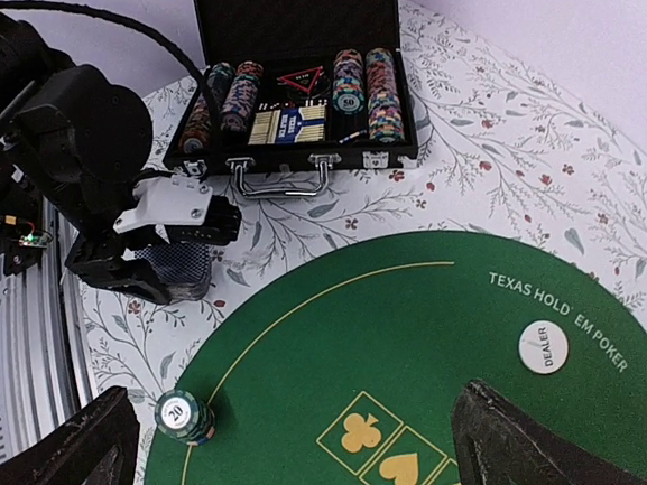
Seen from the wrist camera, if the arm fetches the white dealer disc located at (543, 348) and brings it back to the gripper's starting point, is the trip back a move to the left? Yes
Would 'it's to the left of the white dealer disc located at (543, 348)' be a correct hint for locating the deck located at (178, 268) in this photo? Yes
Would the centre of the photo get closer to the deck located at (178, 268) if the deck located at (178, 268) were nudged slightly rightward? Yes
